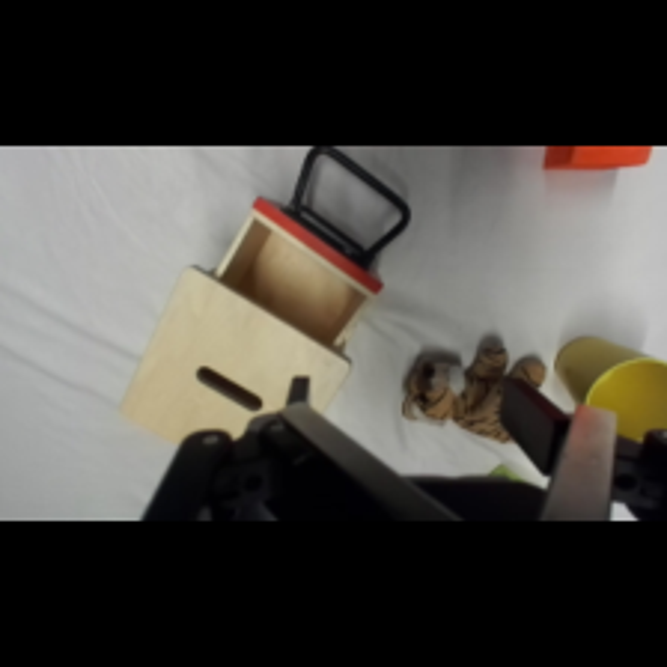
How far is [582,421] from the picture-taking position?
0.104m

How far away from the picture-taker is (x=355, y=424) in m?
0.426

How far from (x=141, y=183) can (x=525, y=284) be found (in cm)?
39.7

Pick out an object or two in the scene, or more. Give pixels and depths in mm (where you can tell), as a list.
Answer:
- small red-fronted drawer (320, 248): 276 mm
- striped toy tiger (471, 388): 363 mm
- orange block (597, 156)
- pale wooden box (239, 352): 291 mm

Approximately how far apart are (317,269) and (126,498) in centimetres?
42.0

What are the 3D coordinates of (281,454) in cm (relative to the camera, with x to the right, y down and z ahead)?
(-1.5, 3.2, 10.0)

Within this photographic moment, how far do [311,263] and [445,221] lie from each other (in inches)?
5.38

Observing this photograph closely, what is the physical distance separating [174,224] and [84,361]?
209mm

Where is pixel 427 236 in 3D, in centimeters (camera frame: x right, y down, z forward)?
(9.0, -9.9, 35.2)

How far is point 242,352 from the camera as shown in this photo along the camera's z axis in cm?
29.1

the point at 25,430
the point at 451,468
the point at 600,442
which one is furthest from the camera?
the point at 25,430

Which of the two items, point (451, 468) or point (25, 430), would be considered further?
point (25, 430)

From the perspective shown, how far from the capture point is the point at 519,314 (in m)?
0.367

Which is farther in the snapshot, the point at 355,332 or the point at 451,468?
the point at 451,468

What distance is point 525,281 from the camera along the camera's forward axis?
1.170ft

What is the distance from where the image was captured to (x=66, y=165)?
1.192ft

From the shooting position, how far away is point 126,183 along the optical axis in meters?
0.363

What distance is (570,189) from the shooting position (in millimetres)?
328
